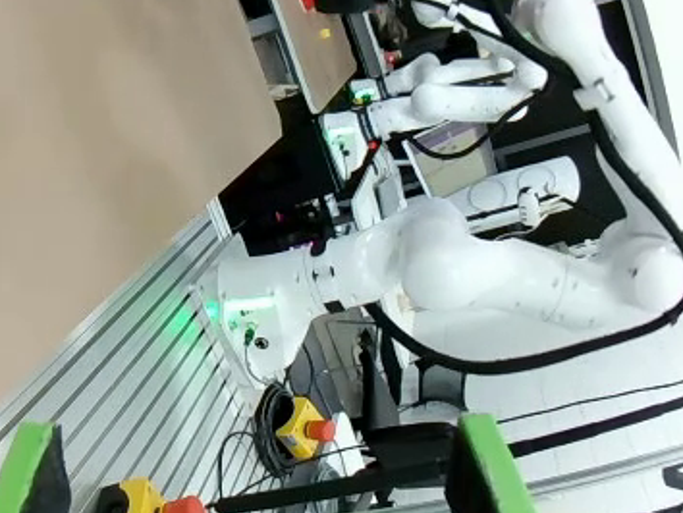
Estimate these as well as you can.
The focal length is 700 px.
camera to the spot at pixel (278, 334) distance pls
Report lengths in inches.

41.9 inches

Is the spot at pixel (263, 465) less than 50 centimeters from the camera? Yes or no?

no

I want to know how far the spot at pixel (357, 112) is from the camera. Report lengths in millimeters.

2110 millimeters

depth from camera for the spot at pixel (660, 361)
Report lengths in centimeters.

315.3 centimeters

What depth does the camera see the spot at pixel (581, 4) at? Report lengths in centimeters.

84.5 centimeters

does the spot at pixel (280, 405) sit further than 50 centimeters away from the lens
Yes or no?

yes

